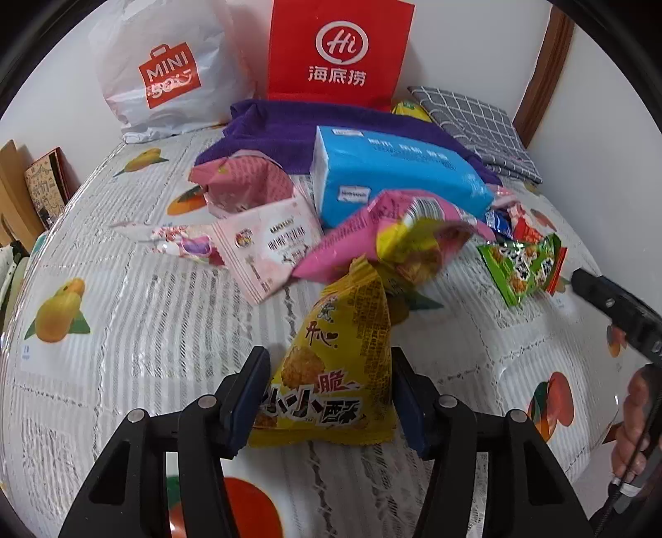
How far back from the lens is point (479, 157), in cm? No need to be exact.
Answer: 30 centimetres
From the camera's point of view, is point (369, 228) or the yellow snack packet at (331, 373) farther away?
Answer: point (369, 228)
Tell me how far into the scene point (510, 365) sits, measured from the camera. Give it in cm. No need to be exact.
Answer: 14 centimetres
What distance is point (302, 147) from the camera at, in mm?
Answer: 224 millimetres
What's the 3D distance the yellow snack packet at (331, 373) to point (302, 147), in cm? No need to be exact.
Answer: 22 centimetres
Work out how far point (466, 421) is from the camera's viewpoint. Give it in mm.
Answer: 62 millimetres
